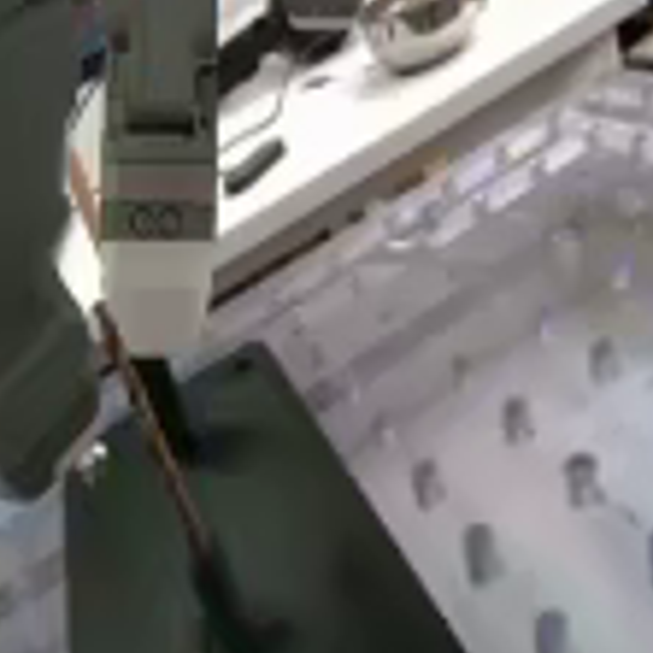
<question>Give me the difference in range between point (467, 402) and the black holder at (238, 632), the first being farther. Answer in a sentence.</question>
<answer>From the viewpoint, point (467, 402) is farther than the black holder at (238, 632) by approximately 4.8 centimetres.</answer>
